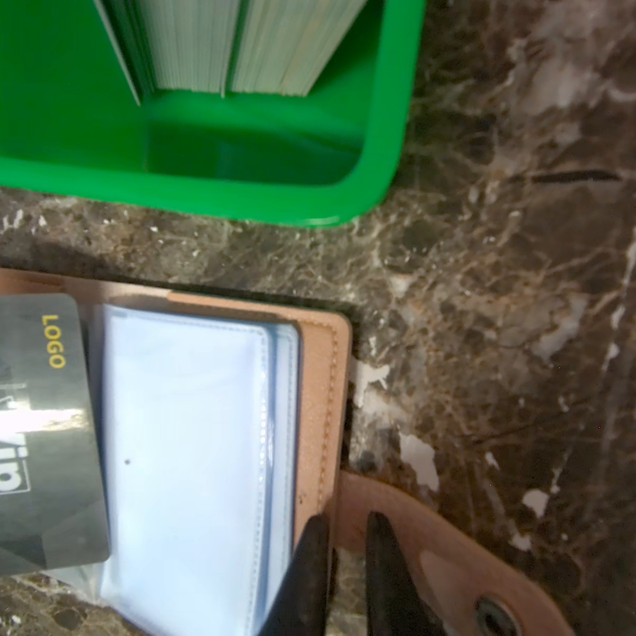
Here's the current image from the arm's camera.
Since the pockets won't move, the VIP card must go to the right in the image to meet it.
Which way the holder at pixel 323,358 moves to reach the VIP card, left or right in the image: left.
